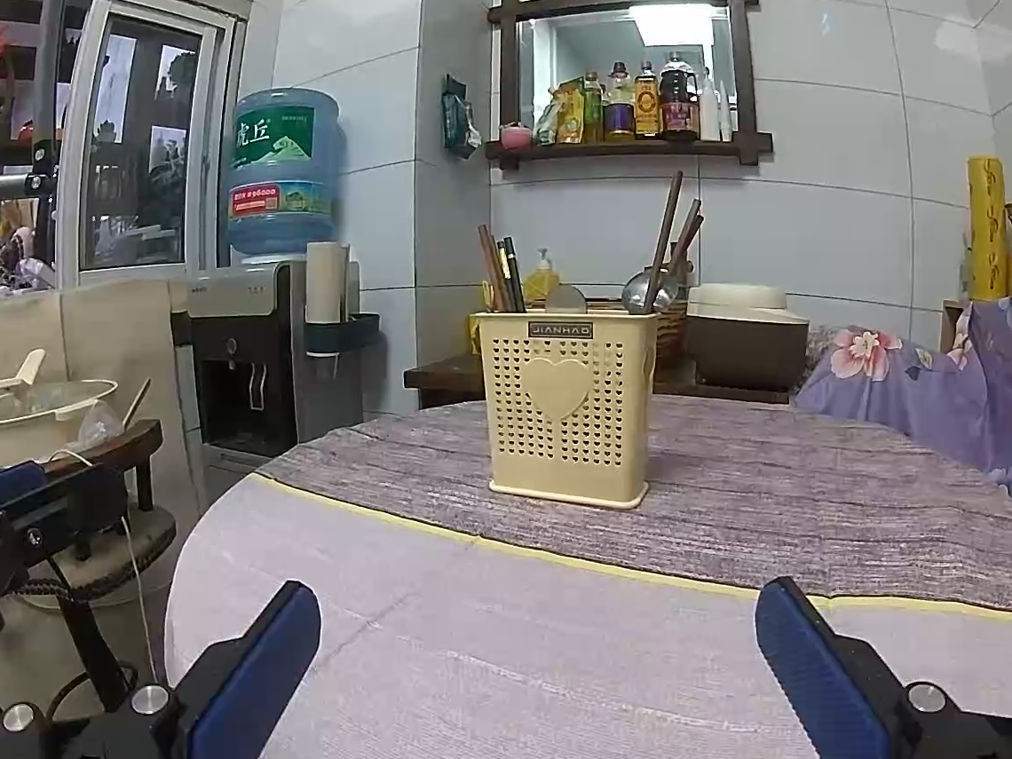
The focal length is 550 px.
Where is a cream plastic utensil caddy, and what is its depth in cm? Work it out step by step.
Location: (568, 382)
Edges: (486, 403), (648, 411)
Span in pixels = √((648 - 486)² + (411 - 403)²) = 162 px
Actual span ≈ 13.4 cm
Distance from the camera = focal length · actual span / span in pixels = 550 · 13.4 / 162 = 45.5 cm
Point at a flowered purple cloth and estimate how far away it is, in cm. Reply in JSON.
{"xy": [968, 398], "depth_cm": 80.1}
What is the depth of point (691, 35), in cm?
117.5
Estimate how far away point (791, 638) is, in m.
0.092
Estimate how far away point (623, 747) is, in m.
0.194
